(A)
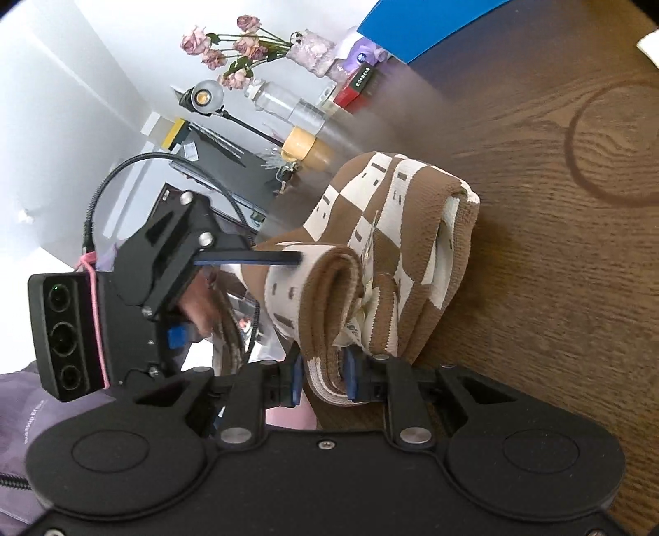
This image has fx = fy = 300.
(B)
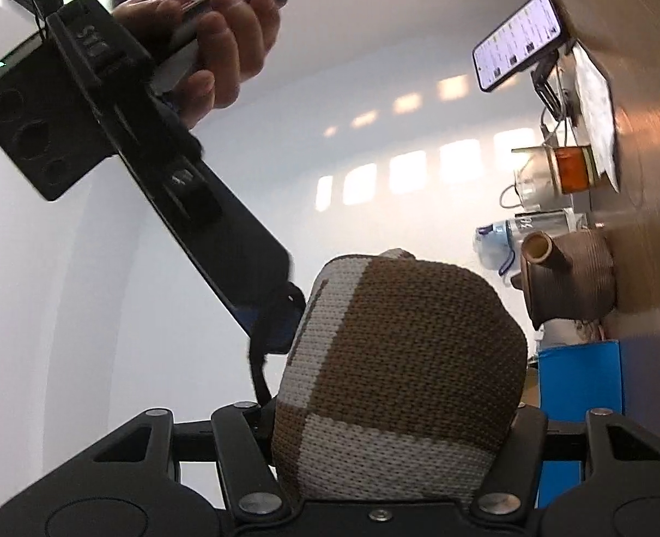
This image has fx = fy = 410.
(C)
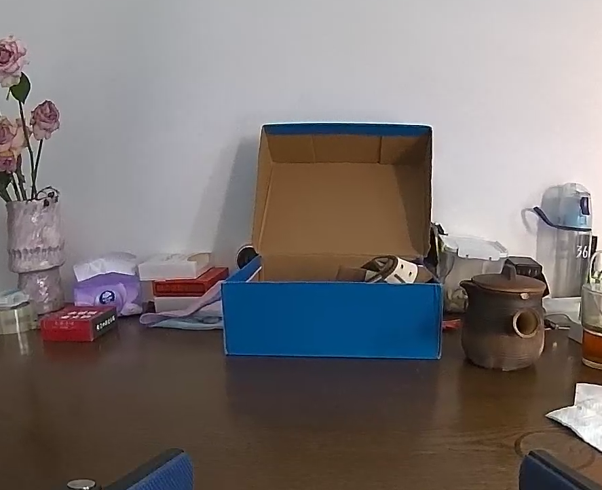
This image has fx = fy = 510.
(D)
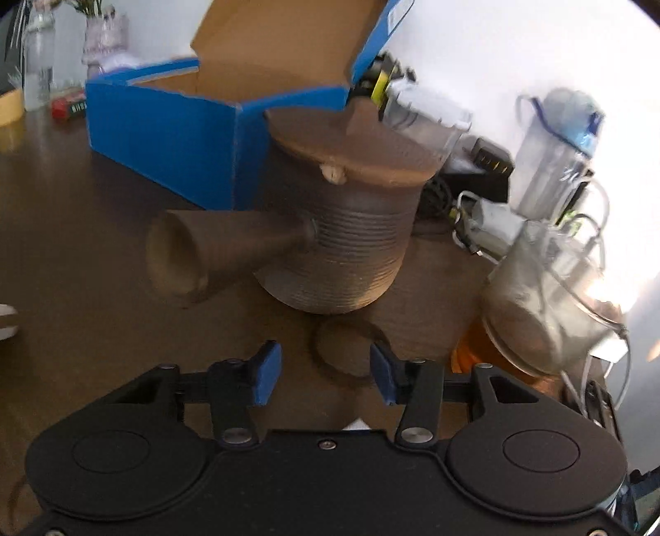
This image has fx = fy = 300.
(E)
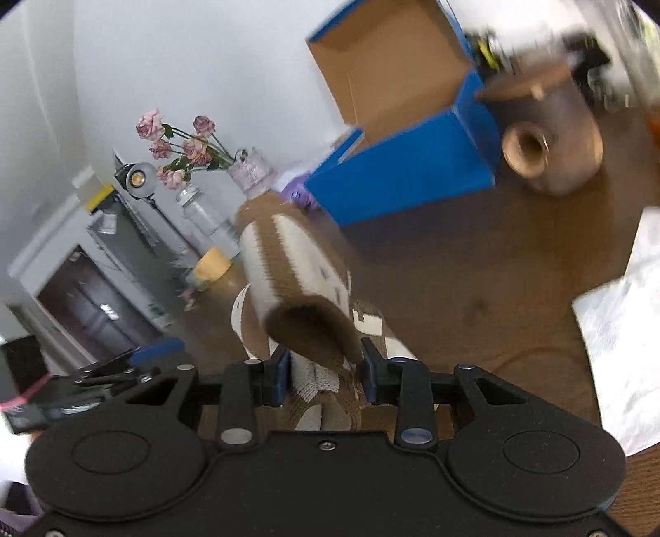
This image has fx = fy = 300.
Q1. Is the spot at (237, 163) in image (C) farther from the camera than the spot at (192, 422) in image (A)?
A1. yes

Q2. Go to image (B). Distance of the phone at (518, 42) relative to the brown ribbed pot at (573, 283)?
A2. 0.272 m

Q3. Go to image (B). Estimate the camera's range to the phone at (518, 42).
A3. 0.352 m

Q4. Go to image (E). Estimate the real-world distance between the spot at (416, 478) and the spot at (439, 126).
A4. 0.332 m

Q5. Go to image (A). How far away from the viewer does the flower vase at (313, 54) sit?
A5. 0.830 m

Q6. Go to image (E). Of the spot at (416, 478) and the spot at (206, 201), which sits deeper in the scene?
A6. the spot at (206, 201)

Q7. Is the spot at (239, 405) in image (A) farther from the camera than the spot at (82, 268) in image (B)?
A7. no

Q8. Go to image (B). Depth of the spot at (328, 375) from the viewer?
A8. 0.084 m

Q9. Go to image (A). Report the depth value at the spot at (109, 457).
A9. 0.039 m

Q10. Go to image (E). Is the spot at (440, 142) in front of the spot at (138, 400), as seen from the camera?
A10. no

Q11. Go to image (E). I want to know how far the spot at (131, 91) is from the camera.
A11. 1.130 m

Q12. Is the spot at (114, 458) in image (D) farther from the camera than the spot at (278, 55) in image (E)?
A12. no

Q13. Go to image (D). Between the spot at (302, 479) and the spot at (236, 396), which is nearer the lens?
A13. the spot at (302, 479)

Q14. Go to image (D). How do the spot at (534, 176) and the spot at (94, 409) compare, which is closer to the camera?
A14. the spot at (94, 409)

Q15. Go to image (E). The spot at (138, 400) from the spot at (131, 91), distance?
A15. 1.718 m

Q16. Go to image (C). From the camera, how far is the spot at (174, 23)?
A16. 0.993 m

